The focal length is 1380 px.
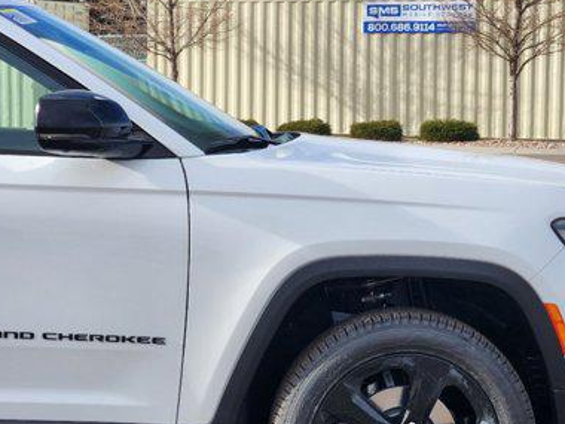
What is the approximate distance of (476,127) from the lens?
34.6 m

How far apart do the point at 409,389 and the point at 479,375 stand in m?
0.21

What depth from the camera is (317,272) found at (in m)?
4.03

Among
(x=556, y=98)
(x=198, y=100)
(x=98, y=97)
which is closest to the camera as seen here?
(x=98, y=97)

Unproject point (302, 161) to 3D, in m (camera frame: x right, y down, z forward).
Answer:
(0.06, -0.15, 4.20)

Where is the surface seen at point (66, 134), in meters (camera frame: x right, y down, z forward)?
(-0.62, -0.22, 3.91)

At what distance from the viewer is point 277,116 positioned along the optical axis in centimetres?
3773

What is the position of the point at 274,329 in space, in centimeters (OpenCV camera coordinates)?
(-2, 34, 403)

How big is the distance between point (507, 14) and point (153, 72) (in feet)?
102

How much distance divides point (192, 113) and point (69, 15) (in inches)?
1437

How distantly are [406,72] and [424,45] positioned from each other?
0.83 meters

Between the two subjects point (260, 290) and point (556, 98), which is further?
point (556, 98)

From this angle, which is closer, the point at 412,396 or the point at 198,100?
the point at 412,396

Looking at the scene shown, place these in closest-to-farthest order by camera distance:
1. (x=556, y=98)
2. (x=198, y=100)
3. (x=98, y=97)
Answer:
1. (x=98, y=97)
2. (x=198, y=100)
3. (x=556, y=98)

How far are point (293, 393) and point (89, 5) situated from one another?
118 ft

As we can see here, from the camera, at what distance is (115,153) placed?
4029 mm

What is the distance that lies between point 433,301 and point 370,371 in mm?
416

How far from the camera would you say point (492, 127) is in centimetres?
3595

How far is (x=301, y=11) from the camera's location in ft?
121

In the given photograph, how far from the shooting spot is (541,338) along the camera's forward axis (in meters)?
4.08

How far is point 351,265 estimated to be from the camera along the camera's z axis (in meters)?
4.05

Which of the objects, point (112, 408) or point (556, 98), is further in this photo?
point (556, 98)

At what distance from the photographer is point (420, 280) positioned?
435 centimetres
